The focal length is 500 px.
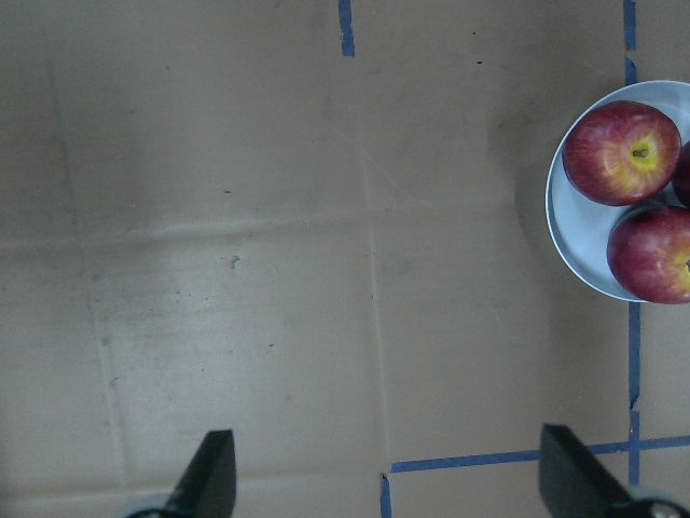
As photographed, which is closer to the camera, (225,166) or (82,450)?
(225,166)

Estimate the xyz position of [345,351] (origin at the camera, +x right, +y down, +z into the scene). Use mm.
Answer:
(-5, 86, 449)

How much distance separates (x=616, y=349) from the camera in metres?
0.451

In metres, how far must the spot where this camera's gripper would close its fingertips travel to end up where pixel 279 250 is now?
0.293

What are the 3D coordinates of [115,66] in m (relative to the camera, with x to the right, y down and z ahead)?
(-0.196, -0.157, 0.412)

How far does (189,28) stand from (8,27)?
0.150 m

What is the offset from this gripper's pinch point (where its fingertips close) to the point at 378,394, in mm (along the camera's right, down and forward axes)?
(14, 67, 296)

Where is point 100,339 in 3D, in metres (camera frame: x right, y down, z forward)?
(-0.223, 0.075, 0.443)

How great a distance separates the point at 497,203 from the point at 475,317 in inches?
4.06

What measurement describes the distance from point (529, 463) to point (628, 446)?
0.093 m

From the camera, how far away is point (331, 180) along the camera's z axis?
428 mm

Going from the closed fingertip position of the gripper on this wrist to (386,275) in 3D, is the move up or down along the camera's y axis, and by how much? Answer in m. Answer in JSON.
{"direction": "up", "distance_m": 0.042}

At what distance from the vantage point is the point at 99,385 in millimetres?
449

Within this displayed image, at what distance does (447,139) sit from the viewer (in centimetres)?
42.4

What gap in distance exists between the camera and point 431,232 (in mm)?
435

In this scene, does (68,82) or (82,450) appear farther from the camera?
(82,450)

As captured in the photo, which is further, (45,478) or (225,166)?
(45,478)

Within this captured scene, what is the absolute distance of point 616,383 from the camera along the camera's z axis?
1.496 ft

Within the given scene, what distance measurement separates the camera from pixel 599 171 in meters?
0.365

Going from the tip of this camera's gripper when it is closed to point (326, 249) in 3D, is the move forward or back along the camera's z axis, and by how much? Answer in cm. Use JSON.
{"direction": "forward", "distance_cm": 27.7}

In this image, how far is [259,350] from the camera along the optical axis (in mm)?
448

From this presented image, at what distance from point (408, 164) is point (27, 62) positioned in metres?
0.328

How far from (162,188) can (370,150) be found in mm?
181

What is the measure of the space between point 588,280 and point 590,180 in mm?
92

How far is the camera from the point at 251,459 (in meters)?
0.462
